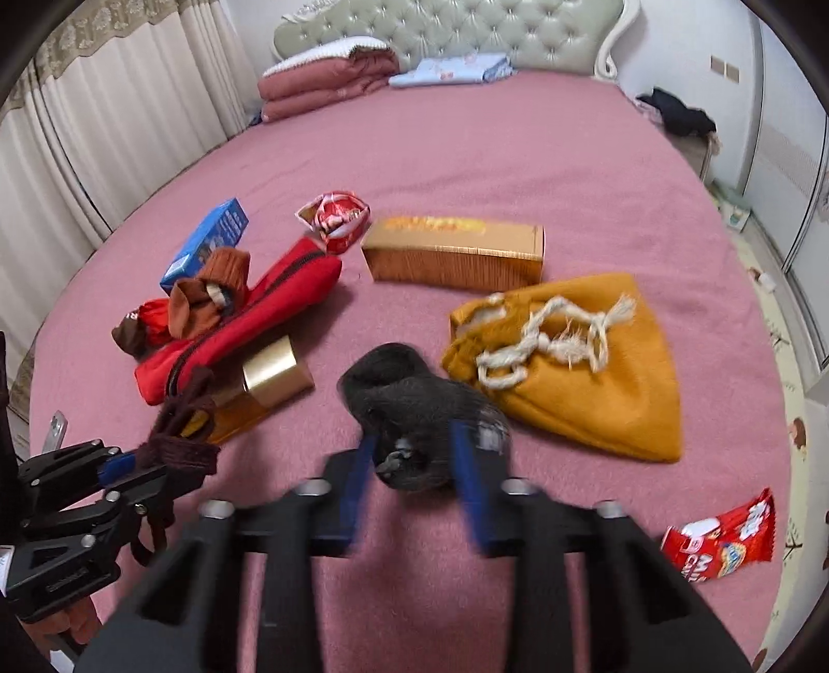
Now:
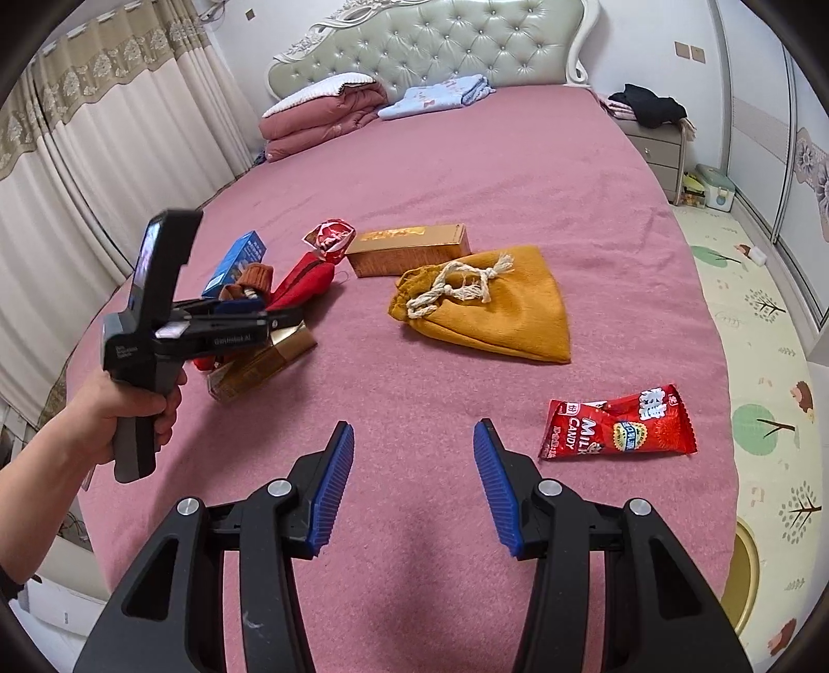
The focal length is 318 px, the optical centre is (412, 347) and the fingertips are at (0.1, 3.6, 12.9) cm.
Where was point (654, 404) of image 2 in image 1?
[754, 519]
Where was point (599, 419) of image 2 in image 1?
[715, 551]
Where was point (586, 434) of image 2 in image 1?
[699, 570]
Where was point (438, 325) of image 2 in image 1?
[527, 403]
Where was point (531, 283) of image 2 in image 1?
[642, 341]
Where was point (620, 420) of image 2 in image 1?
[726, 544]
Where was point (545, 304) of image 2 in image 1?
[660, 376]
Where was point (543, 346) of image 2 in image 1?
[660, 443]
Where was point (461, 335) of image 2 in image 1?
[559, 422]
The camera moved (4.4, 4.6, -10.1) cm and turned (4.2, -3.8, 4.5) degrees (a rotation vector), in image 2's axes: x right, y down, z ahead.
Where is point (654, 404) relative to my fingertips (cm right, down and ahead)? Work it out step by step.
Same point in image 1: (754, 519)
Lens distortion: too large to triangulate
Depth: about 15.1 cm
Right of the camera: about 14.8 cm
Down from the camera: about 3.5 cm
From the fingertips = (right, down, depth) - fingertips = (14.8, 3.5, 15.1) - (0.1, 3.6, 12.9) = (14.7, -0.1, 2.2) cm
If I closed now, would that point be between the fingertips? no
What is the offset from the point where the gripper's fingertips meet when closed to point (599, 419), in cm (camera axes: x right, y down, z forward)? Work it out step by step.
Same point in image 1: (715, 551)
Lens distortion: too large to triangulate
Depth: about 15.3 cm
Right of the camera: about 10.5 cm
Down from the camera: about 4.0 cm
From the fingertips = (right, down, depth) - fingertips = (10.5, 4.0, 15.3) - (0.1, 3.6, 12.9) = (10.4, 0.4, 2.4) cm
If I closed now, would that point be between the fingertips? no
